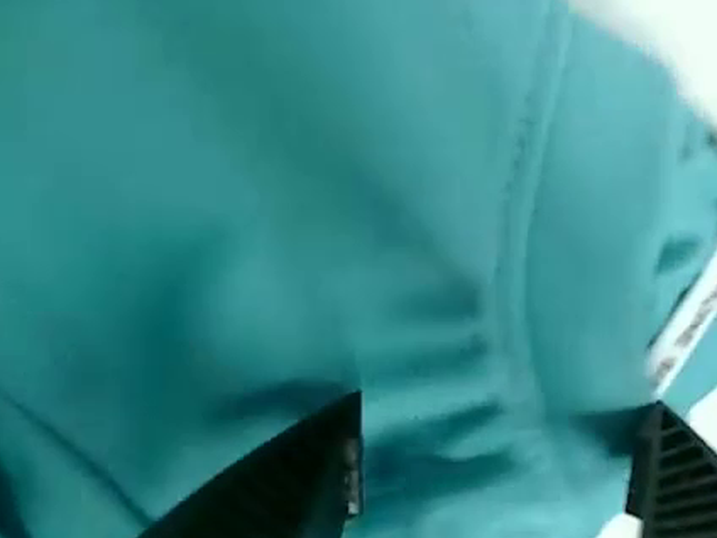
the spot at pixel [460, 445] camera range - 5.3in
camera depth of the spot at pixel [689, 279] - 5.1in
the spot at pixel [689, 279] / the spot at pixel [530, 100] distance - 1.7in
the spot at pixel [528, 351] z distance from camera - 5.2in
